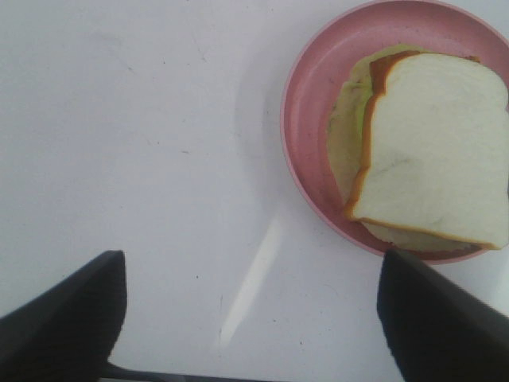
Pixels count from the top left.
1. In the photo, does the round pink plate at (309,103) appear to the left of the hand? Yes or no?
No.
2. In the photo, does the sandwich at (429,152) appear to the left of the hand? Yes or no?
No.
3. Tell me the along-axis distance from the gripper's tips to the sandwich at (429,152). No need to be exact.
Something like 17 cm.
